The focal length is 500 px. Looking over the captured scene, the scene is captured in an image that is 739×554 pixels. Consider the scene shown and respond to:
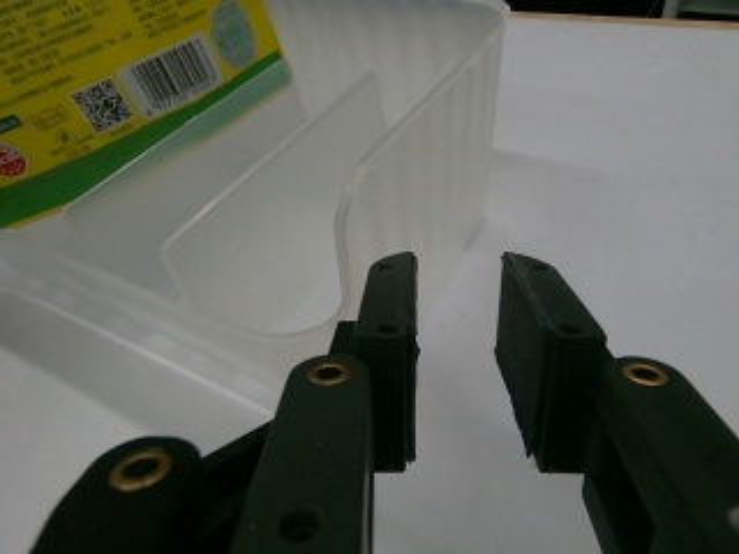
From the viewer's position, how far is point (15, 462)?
18.7 cm

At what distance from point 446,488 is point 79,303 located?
0.19 meters

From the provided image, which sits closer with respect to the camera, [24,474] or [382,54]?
[24,474]

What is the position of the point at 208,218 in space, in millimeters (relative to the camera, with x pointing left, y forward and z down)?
(53, 174, -20)

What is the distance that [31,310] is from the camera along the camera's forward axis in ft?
0.80

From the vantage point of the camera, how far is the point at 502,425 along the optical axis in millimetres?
161

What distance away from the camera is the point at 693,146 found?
0.793 ft

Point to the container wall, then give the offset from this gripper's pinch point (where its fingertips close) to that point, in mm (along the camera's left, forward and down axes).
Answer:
[428,174], offset (0, 45, -39)

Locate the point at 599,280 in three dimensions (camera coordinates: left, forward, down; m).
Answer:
(-0.093, 0.194, 0.001)

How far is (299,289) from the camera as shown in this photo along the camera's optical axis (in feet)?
0.71

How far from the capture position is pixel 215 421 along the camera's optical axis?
183 mm

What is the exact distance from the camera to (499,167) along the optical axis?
25.7 centimetres

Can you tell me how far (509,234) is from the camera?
22.1 cm

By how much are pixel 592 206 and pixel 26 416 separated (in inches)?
9.78

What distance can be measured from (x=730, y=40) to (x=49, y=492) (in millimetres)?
436

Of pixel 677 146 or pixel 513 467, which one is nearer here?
pixel 513 467

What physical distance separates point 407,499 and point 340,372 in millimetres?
95

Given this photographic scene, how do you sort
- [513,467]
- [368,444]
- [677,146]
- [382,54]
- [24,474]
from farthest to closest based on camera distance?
[677,146] → [382,54] → [24,474] → [513,467] → [368,444]
